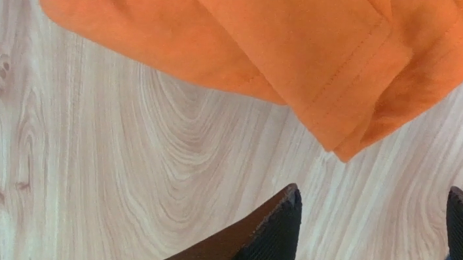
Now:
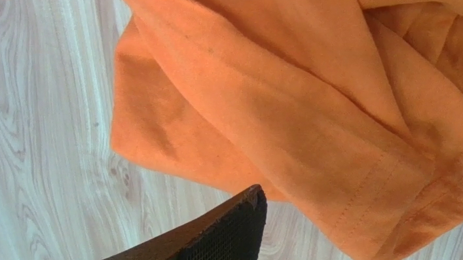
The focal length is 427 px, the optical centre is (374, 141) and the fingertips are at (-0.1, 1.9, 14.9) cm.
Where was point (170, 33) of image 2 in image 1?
out of view
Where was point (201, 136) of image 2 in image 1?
out of view
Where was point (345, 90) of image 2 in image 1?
out of view
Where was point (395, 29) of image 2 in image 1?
out of view
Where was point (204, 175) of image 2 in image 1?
[157, 45]
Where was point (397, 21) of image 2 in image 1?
out of view
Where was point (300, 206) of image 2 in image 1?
[278, 79]
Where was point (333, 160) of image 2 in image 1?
[319, 35]
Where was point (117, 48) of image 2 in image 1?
out of view
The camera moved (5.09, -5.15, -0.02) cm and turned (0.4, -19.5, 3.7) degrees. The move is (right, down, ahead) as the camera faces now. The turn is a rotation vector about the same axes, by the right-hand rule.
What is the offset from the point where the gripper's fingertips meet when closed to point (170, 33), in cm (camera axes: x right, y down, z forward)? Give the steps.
Match in image 1: out of view, so can't triangulate
Depth ≈ 16.3 cm
Right of the camera = (x − centre x) × depth ÷ focal length = (170 − 374) × 16.3 ÷ 427 = -7.8 cm
Down from the camera = (y − centre y) × depth ÷ focal length = (33 − 141) × 16.3 ÷ 427 = -4.1 cm
From the fingertips = (right, down, depth) − fingertips = (-7.8, -4.1, 16.3) − (-0.1, 1.9, 14.9) = (-7.7, -6.0, 1.4) cm
Between the fingers? no
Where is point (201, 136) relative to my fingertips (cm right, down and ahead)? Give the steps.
Match in image 1: out of view, so can't triangulate
Depth ≈ 18.9 cm
Right of the camera = (x − centre x) × depth ÷ focal length = (201 − 374) × 18.9 ÷ 427 = -7.7 cm
Down from the camera = (y − centre y) × depth ÷ focal length = (136 − 141) × 18.9 ÷ 427 = -0.2 cm
From the fingertips = (right, down, depth) − fingertips = (-7.7, -0.2, 18.9) − (-0.1, 1.9, 14.9) = (-7.6, -2.1, 4.0) cm
Between the fingers? no
